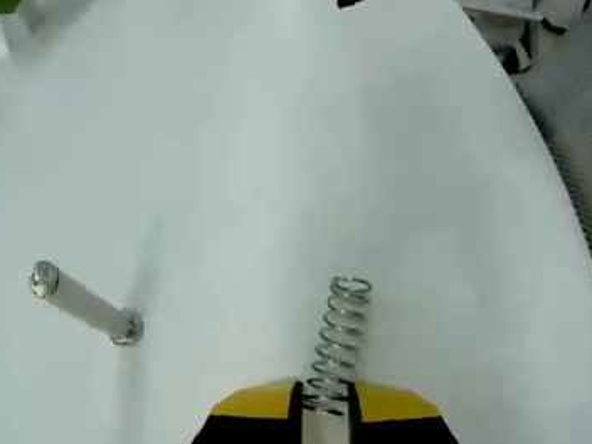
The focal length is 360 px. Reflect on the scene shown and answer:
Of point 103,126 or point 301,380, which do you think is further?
point 103,126

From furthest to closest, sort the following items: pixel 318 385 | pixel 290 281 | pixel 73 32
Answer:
pixel 73 32 → pixel 290 281 → pixel 318 385

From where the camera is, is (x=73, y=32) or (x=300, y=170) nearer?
(x=300, y=170)

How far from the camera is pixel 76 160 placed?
19.3 cm

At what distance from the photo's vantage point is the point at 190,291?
5.68 inches

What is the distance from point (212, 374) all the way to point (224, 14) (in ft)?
0.936

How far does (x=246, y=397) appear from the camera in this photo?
0.093 meters

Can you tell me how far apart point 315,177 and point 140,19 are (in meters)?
0.277

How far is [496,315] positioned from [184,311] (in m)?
0.131

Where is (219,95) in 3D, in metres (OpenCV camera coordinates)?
(-0.048, -0.079, 0.210)

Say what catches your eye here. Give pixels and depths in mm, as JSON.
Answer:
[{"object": "spring", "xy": [338, 332], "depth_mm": 130}, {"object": "table", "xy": [269, 89], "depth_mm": 208}]

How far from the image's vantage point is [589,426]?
95 mm

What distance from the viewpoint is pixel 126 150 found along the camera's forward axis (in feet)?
0.631

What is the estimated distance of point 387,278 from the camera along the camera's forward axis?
0.142 metres

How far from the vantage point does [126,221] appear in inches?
6.53

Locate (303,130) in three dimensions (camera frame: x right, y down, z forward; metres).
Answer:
(0.004, -0.049, 0.188)

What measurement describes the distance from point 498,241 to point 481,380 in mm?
65

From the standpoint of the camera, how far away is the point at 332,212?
0.160 meters
